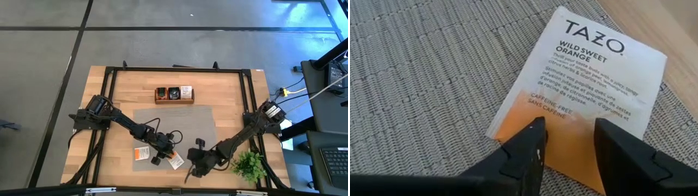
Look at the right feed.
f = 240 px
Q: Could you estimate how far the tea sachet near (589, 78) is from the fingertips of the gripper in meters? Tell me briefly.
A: Around 0.026m to the tea sachet near (589, 78).
